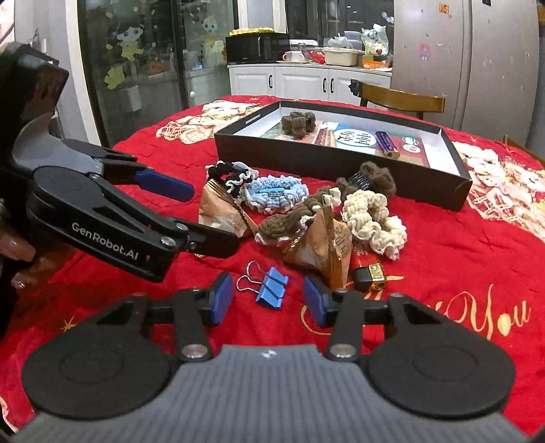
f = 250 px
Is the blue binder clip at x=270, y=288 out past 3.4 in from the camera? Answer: Yes.
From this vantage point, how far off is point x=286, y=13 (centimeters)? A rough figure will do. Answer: 179 cm.
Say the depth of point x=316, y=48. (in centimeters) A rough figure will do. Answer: 173 cm.
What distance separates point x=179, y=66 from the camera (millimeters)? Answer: 1616 mm.
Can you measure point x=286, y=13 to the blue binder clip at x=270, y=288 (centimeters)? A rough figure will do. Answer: 253 cm.
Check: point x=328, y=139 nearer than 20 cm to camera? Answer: No.
